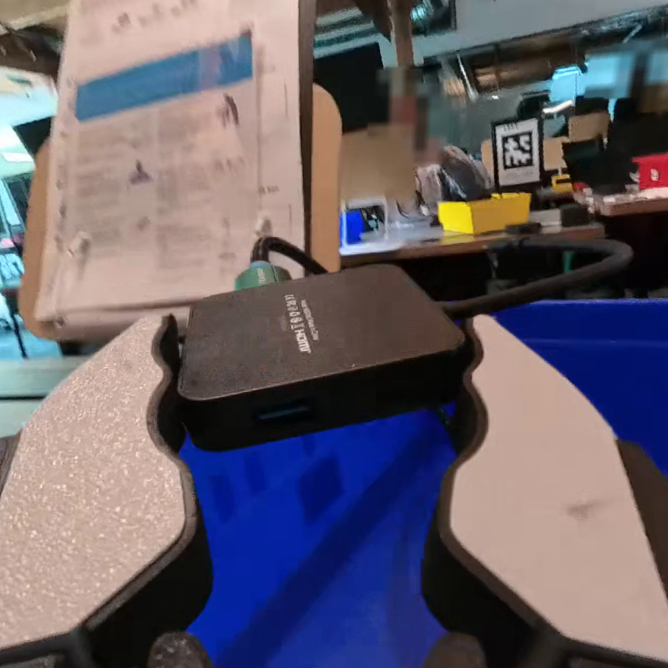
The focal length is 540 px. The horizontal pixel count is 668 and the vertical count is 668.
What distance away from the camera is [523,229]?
1622 millimetres

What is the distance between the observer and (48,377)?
0.725 metres

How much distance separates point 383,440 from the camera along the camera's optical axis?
1.202 ft

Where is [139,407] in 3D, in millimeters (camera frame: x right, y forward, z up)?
(-35, 93, -14)

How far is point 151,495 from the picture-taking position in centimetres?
7.7

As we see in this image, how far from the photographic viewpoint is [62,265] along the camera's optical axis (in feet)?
1.768

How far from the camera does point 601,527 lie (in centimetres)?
7.4

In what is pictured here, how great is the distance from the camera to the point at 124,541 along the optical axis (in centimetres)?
7.0

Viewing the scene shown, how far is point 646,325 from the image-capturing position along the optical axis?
1.073 ft

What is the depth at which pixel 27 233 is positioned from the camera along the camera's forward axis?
1.855 ft
